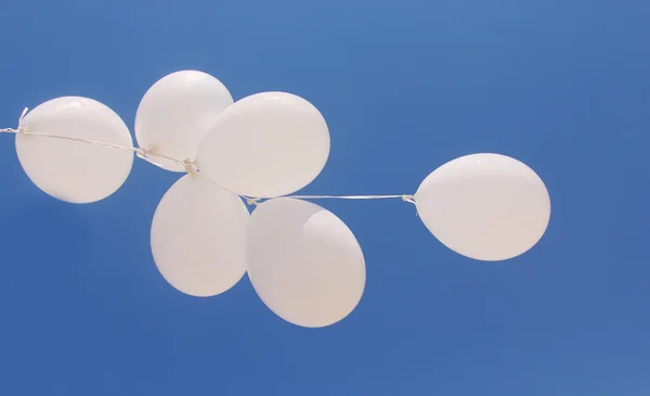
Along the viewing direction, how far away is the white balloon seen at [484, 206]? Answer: The depth is 1937 millimetres.
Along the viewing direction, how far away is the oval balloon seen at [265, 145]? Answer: The depth is 1846 millimetres.
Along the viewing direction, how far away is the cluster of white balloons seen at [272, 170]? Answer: The depth is 1865 millimetres.
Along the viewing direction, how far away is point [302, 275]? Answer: The depth is 1826 millimetres.
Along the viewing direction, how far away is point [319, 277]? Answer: The depth is 1825 millimetres.
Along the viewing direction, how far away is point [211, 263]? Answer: The depth is 2019 millimetres.
